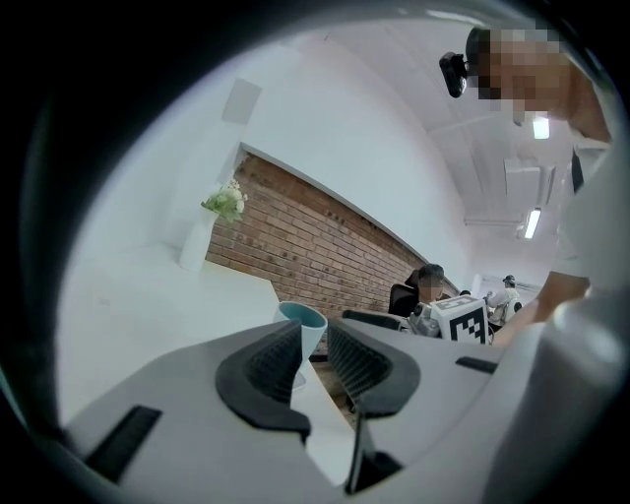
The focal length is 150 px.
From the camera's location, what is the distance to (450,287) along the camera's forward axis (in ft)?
7.469

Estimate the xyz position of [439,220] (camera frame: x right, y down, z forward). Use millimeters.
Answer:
(1634, -396, 1610)

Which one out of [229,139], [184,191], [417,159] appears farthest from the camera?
[417,159]

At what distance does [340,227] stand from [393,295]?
2.398 feet

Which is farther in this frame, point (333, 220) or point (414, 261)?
point (414, 261)

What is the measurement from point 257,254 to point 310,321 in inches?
29.69

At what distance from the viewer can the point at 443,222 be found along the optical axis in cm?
168.5

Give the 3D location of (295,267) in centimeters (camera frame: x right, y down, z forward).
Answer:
(-13.5, 11.2, 100.1)

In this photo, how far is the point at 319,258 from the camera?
107.2 cm

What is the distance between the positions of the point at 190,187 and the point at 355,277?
1270 millimetres

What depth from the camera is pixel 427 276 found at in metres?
0.839

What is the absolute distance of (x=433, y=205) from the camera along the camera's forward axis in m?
1.493

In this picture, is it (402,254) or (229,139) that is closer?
(229,139)

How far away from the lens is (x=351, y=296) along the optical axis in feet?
4.140

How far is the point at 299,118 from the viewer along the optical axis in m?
0.718

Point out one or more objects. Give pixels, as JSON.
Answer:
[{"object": "cup", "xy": [303, 324]}]

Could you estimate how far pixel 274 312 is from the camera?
0.439 metres

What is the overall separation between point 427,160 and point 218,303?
7.434 feet
